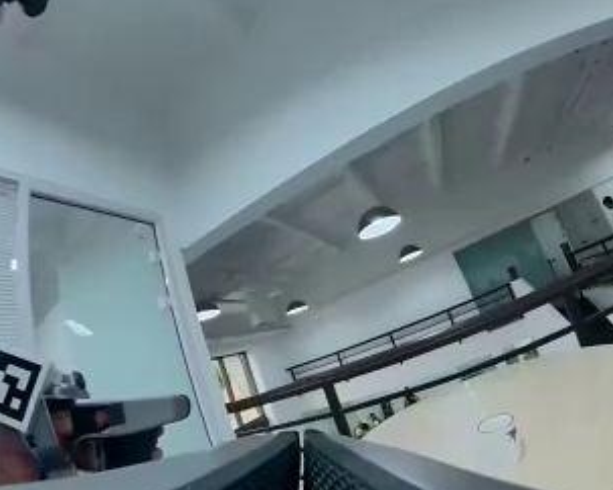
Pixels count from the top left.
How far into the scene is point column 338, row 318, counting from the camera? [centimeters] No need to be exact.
739 centimeters.
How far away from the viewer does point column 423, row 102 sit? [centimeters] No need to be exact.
159 centimeters.
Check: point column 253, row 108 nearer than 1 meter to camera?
Nope.
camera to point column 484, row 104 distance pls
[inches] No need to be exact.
167 inches.
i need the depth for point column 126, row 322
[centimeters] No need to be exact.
155 centimeters.
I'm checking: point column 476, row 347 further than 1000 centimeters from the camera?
Nope.
